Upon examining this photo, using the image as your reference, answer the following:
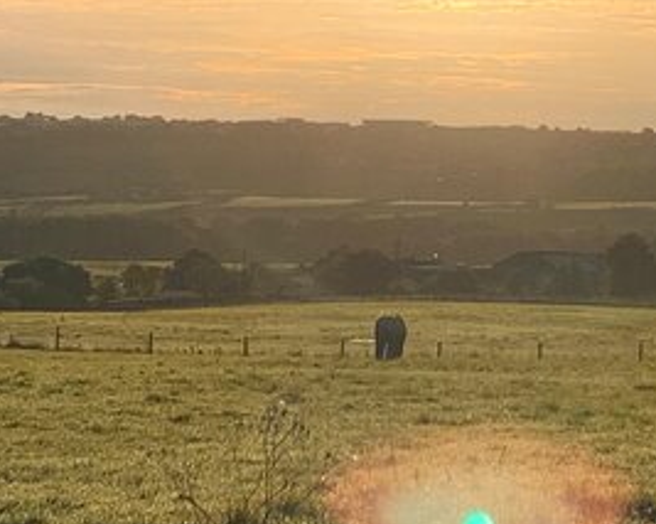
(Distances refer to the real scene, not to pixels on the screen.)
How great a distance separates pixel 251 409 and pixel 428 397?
5.50m

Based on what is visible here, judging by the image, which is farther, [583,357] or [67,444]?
[583,357]

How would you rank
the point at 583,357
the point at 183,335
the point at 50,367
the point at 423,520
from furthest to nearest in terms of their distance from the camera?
the point at 183,335 > the point at 583,357 > the point at 50,367 > the point at 423,520

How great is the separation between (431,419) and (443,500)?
11044mm

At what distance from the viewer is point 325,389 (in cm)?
3619

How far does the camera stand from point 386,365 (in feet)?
152

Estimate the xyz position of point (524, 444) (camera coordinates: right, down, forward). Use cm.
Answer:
(274, 255, 2499)

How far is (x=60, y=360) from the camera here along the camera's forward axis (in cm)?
4579

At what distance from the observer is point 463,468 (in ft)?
69.3

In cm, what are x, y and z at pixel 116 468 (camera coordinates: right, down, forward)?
(-253, 249, 2196)

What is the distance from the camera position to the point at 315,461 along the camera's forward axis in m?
21.8

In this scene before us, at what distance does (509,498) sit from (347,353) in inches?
1376

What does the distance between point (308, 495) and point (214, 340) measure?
42.1 meters

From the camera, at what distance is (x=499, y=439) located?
84.3ft

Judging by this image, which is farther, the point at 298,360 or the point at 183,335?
the point at 183,335

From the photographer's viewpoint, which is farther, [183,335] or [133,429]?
[183,335]

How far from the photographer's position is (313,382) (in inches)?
1522

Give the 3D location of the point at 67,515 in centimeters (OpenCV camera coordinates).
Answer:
(-249, 244, 1758)

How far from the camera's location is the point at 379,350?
53.2 m

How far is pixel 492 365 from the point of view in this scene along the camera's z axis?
1897 inches

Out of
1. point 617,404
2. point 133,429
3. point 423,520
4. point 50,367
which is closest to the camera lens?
point 423,520

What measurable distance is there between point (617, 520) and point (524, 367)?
2961cm

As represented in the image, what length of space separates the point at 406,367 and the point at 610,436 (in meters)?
19.2
